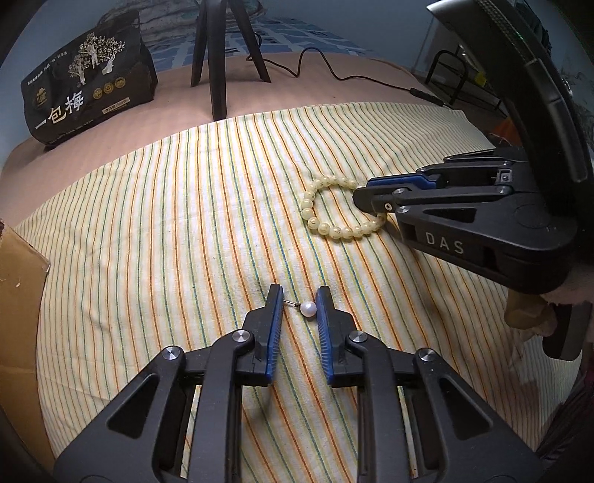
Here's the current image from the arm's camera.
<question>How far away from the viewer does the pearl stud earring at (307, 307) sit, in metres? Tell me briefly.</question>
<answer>I'd estimate 0.114 meters.</answer>
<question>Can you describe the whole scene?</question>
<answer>A cloth with thin orange and green stripes covers a surface, and a pale beaded bracelet and a small item with a round white bead are on or just above it. One gripper reaches in from the bottom and another, marked DAS, comes in from the right. Behind them are a black package with pictures of trees, dark stand legs and a black cable.</answer>
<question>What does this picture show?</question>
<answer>Two black grippers with blue pads work over a striped cloth, one at a beaded bracelet and the other at a small piece with a pearl-like bead.</answer>
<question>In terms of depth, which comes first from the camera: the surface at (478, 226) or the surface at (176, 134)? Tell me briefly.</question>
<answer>The surface at (478, 226) is closer to the camera.</answer>
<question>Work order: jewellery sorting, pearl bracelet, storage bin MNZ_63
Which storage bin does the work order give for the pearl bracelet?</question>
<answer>The work order gives storage bin MNZ_63.</answer>
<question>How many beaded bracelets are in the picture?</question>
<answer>There is one beaded bracelet.</answer>
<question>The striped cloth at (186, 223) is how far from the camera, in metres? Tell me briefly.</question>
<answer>The depth is 0.137 meters.</answer>
